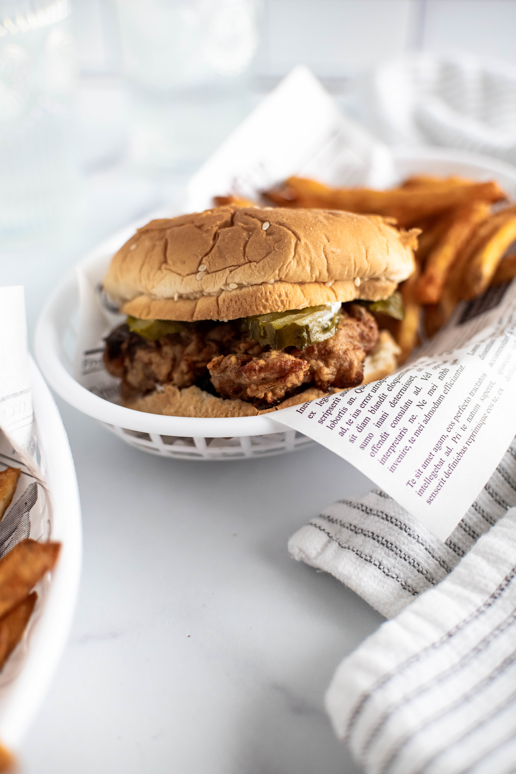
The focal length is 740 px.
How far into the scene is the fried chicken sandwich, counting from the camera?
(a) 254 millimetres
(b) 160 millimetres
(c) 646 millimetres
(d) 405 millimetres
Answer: (a)
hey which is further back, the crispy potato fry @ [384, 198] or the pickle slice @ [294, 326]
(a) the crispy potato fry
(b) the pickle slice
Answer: (a)
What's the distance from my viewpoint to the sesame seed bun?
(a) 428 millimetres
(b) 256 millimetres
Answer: (b)
